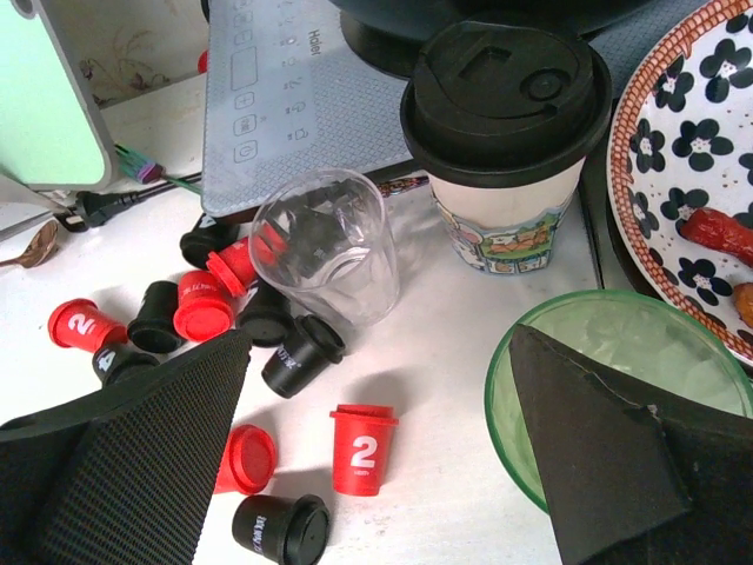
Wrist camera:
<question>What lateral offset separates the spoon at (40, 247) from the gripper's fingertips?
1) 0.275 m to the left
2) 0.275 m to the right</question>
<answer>1</answer>
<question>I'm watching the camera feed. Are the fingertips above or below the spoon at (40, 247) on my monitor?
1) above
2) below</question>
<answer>2</answer>
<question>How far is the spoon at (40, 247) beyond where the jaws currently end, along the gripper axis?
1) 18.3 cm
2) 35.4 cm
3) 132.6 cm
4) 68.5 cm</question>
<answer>1</answer>
